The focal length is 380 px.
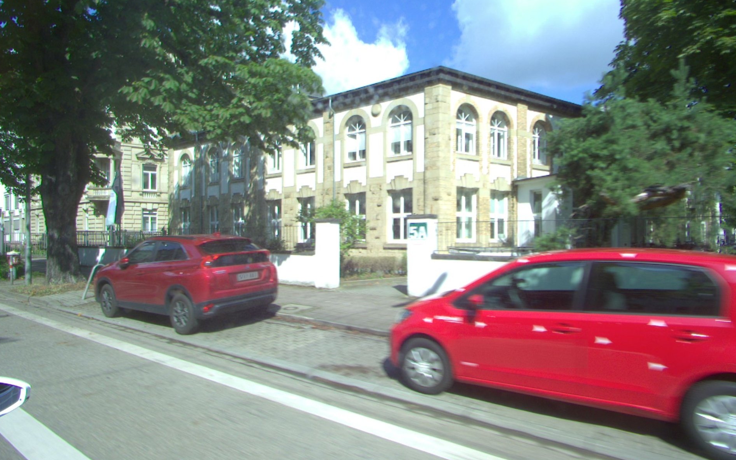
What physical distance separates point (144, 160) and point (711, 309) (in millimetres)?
38871

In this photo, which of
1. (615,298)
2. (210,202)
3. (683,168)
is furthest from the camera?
(210,202)

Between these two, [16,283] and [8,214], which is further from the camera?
[8,214]

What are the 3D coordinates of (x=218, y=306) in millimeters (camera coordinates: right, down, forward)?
(-2489, 1234, 6329)

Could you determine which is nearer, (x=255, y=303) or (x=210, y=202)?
(x=255, y=303)

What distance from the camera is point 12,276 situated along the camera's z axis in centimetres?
1485

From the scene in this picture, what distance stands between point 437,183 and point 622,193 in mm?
7577

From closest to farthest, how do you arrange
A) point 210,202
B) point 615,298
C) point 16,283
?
point 615,298 < point 16,283 < point 210,202

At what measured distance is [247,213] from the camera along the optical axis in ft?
72.8

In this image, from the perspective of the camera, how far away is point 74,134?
37.5ft

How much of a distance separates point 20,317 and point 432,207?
1277 cm

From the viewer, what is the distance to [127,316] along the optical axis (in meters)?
7.91

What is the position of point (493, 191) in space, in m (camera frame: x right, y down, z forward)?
(5.67, -1.67, 17.24)

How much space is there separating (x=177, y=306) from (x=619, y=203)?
946 cm

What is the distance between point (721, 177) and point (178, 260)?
14.0 metres

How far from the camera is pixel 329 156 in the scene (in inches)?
734

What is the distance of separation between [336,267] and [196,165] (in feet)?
59.6

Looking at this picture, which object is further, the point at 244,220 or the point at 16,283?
the point at 244,220

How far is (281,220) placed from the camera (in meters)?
20.9

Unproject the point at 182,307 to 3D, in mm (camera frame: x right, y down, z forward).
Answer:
(-3198, 1288, 6547)

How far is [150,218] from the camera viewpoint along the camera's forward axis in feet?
112

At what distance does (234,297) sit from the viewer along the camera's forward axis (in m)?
6.51

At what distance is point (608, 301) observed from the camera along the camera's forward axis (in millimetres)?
3184
